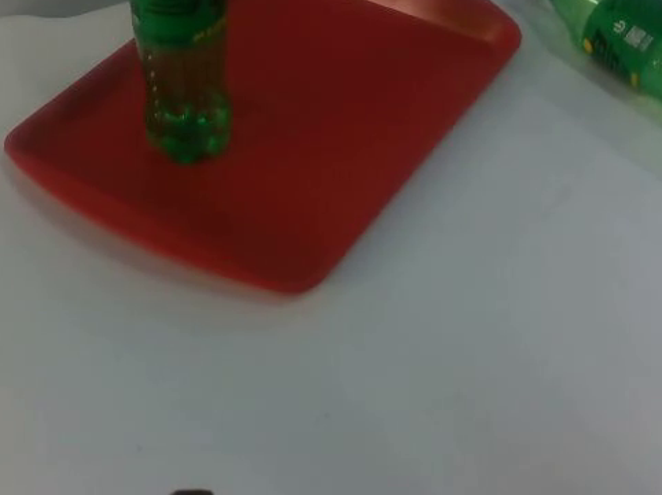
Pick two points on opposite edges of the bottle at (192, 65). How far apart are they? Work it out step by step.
Real span ≈ 5.3 cm
Edge pixels: (143, 67), (224, 64)
Span in the image = √((224 - 143)² + (67 - 64)²) = 81 px
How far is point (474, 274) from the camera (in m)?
0.531
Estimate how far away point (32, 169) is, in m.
0.565
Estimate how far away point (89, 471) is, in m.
0.442
